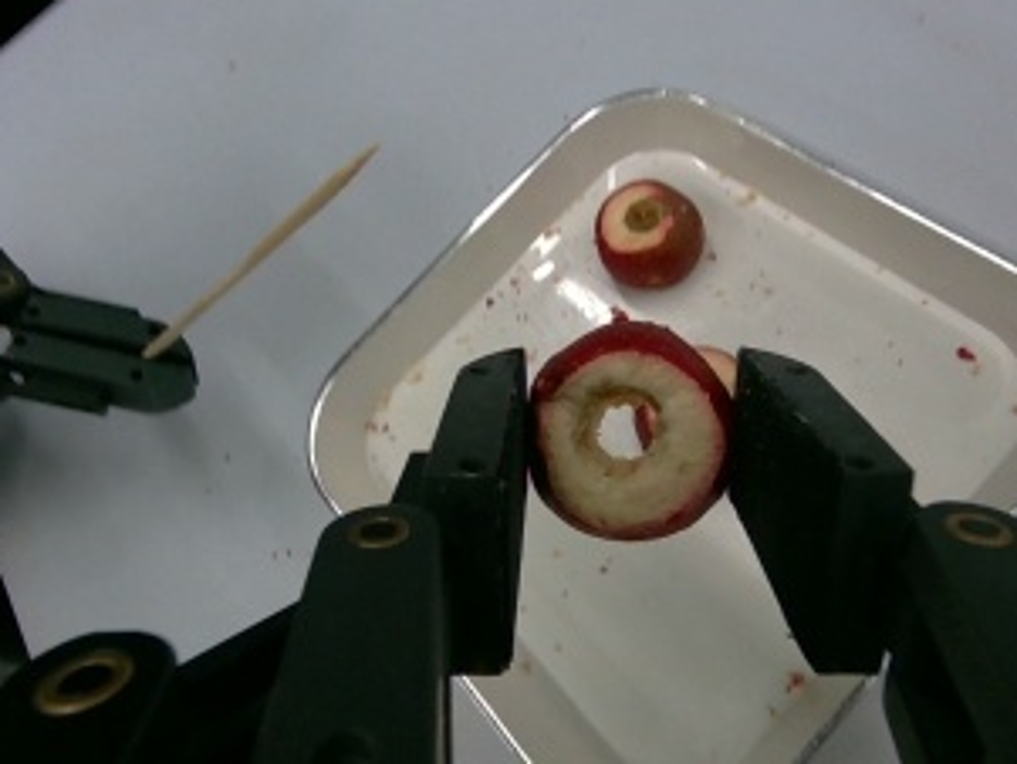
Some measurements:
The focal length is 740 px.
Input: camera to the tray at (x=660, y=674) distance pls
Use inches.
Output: 6 in or so.
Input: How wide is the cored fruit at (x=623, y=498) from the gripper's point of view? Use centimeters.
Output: It measures about 2 cm.
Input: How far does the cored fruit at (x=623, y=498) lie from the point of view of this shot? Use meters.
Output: I'd estimate 0.08 m.
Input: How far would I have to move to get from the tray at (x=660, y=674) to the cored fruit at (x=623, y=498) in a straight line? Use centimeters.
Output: approx 10 cm
